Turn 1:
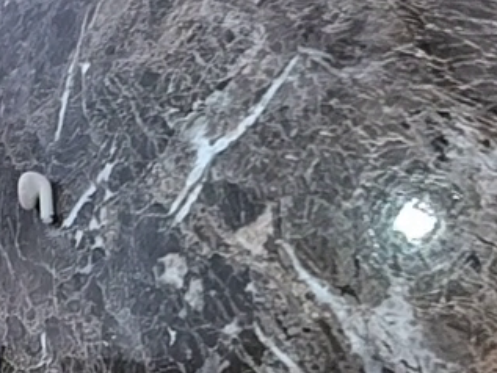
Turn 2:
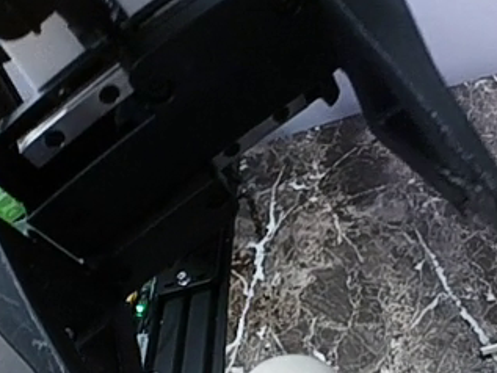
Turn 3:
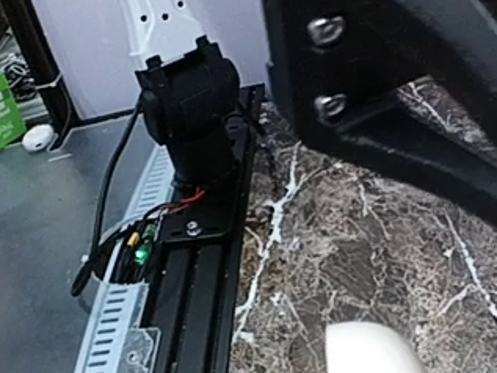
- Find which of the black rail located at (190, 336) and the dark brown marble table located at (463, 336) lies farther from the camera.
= black rail
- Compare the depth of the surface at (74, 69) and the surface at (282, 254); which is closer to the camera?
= surface at (282, 254)
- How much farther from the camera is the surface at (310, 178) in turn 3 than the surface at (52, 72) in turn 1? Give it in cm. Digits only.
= 23.2
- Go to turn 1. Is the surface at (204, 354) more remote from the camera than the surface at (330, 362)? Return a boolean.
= true
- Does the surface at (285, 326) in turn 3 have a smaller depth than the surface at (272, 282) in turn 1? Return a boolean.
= false
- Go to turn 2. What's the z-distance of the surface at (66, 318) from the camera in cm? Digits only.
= 13.4
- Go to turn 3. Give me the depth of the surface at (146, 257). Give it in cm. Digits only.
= 48.3
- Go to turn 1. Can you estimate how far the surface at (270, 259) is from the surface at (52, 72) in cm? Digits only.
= 20.7
